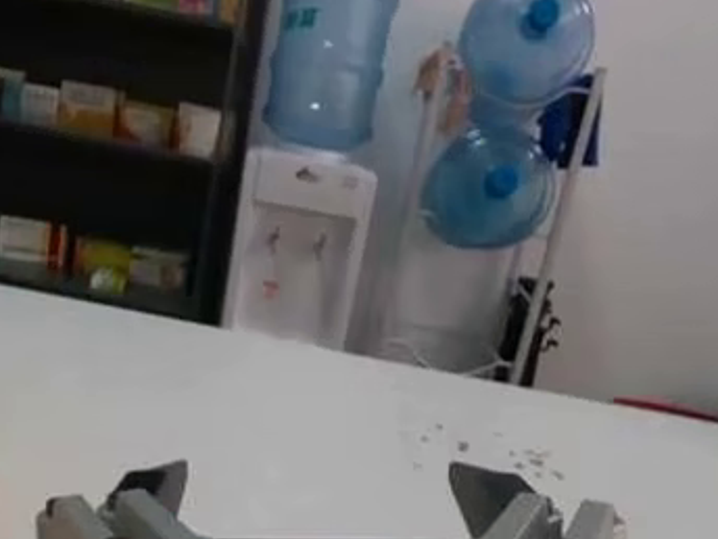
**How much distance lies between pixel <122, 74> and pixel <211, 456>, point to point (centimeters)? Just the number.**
163.0

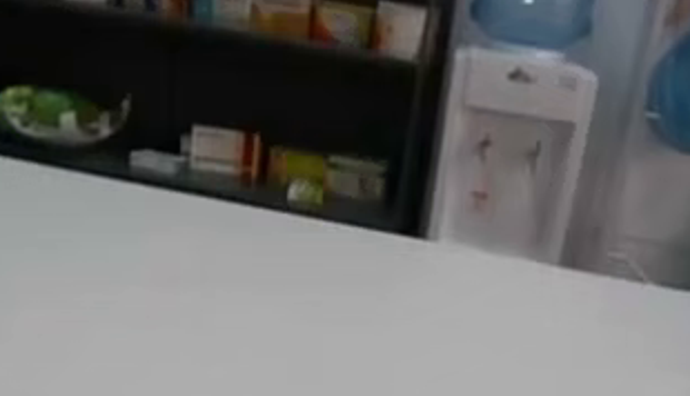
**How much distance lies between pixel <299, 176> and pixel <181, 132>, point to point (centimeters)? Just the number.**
39.3

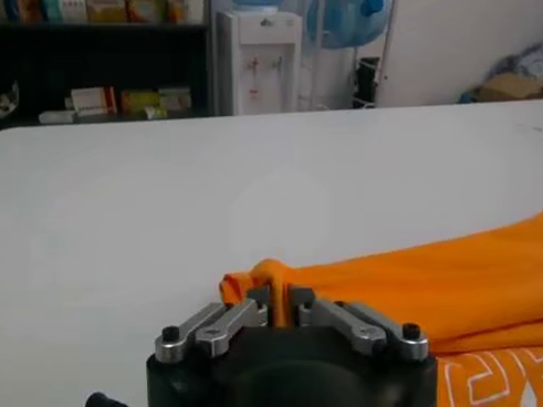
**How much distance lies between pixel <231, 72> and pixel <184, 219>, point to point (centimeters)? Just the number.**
124.8

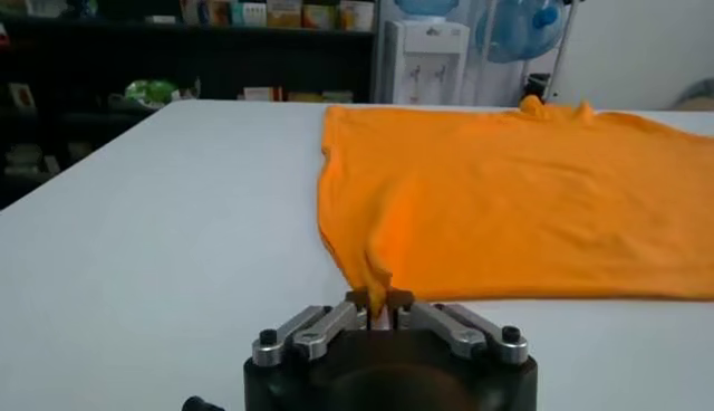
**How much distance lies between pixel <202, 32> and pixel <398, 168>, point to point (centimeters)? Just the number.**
168.2

